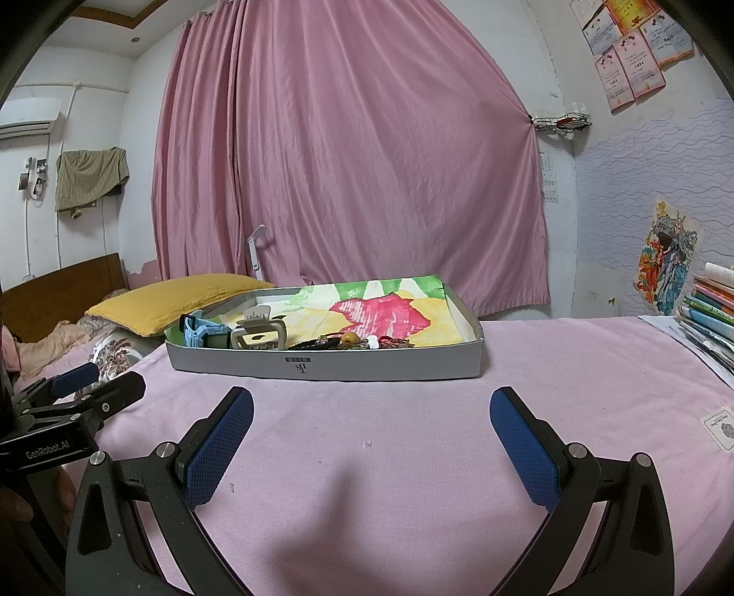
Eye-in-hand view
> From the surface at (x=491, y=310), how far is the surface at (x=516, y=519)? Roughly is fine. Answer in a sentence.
The estimated distance from the surface at (x=516, y=519) to the surface at (x=491, y=310) is 136 cm.
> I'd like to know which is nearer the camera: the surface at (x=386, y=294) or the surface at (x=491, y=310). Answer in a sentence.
Of the surface at (x=386, y=294) and the surface at (x=491, y=310), nearest the camera position is the surface at (x=386, y=294).
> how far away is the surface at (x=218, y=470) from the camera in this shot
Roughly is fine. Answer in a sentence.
The surface at (x=218, y=470) is at a depth of 7 cm.
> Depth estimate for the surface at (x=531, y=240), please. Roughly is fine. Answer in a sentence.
The surface at (x=531, y=240) has a depth from the camera of 121 cm.
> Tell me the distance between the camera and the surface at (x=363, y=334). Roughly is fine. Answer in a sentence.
Looking through the camera, the surface at (x=363, y=334) is about 35 cm away.
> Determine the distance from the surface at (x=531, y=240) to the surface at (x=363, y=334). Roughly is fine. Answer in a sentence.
A straight line from the surface at (x=531, y=240) to the surface at (x=363, y=334) would be 124 cm long.
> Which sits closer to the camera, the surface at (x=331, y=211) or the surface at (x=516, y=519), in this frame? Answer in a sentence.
Depth-wise, of the surface at (x=331, y=211) and the surface at (x=516, y=519), the nearer is the surface at (x=516, y=519).
